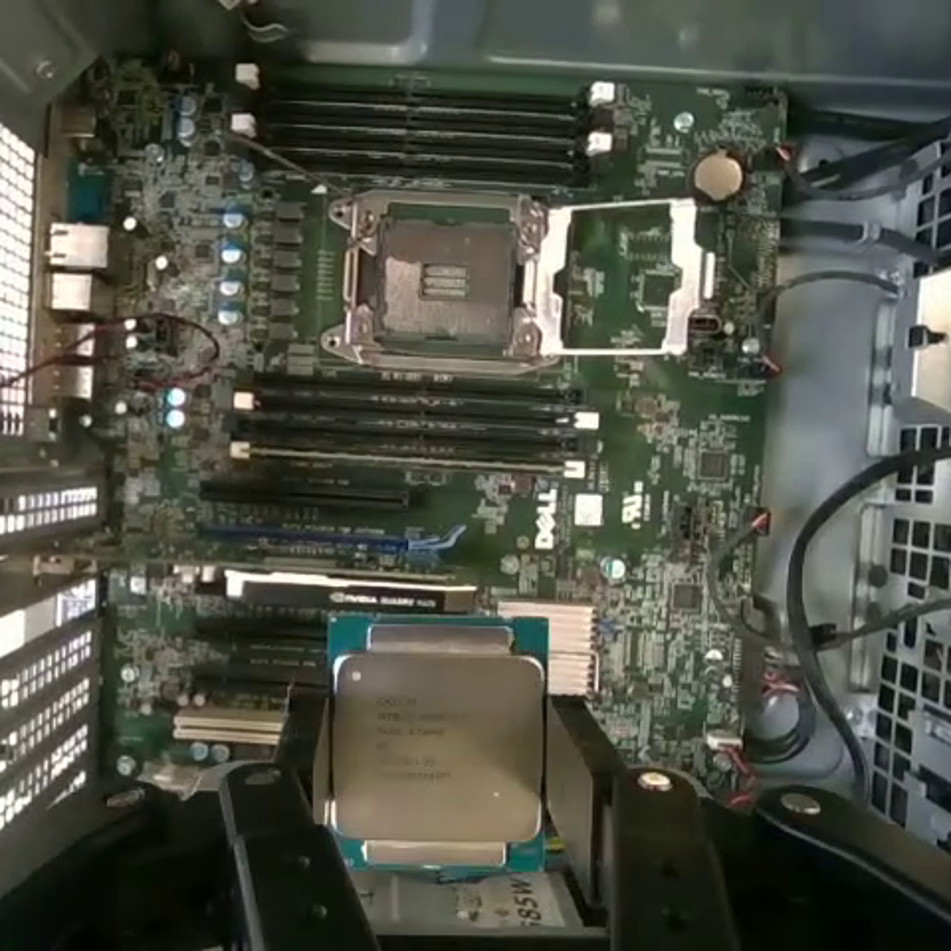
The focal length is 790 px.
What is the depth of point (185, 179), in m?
0.338
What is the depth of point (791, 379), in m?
0.354
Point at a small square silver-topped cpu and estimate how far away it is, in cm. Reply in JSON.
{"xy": [436, 732], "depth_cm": 15.8}
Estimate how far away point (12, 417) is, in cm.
29.6
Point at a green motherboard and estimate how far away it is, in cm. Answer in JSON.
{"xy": [470, 375], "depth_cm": 34.0}
